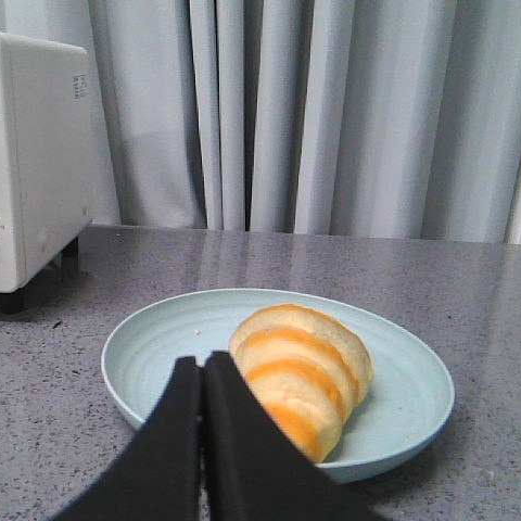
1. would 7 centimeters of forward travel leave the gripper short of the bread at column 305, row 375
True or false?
true
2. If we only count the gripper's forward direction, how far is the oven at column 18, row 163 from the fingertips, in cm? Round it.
28 centimeters ahead.
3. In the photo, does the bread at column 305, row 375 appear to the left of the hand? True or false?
false
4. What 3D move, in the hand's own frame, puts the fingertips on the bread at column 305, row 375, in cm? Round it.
Move 5 centimeters to the right, 8 centimeters down and 13 centimeters forward.
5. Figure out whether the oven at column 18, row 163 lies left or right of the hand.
Easy: left.
